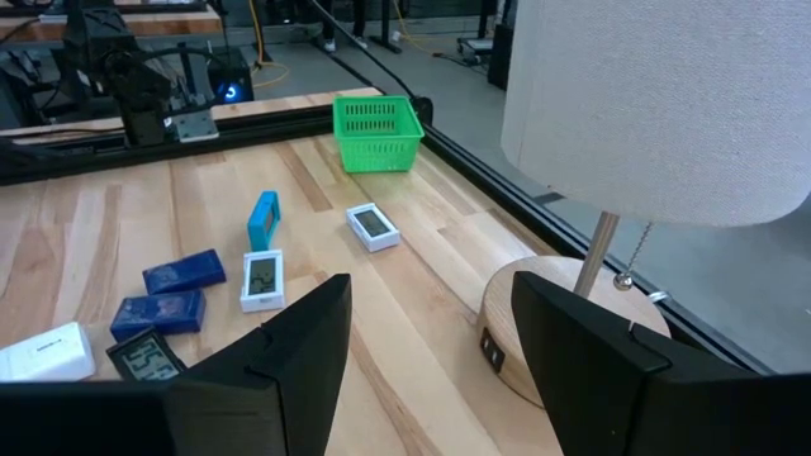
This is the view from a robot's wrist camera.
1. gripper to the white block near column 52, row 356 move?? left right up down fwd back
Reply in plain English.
Relative to the gripper's fingertips, the white block near column 52, row 356 is positioned 247 millimetres left, 124 millimetres down and 130 millimetres forward.
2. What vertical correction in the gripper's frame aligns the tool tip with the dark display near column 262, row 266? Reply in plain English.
The TCP, moving up or down in the tool frame to center on the dark display near column 262, row 266, needs to go 111 millimetres down.
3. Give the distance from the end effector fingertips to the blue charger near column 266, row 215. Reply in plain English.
Straight-line range from the fingertips to the blue charger near column 266, row 215: 339 millimetres.
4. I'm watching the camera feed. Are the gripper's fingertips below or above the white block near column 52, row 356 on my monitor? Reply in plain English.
The gripper's fingertips appear above the white block near column 52, row 356 in the picture.
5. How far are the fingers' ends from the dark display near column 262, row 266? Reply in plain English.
The distance from the fingertips to the dark display near column 262, row 266 is 301 millimetres.
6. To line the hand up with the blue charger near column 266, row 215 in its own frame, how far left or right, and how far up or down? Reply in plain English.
The sideways and vertical offset from the gripper's axis to the blue charger near column 266, row 215 is 148 millimetres left and 80 millimetres down.
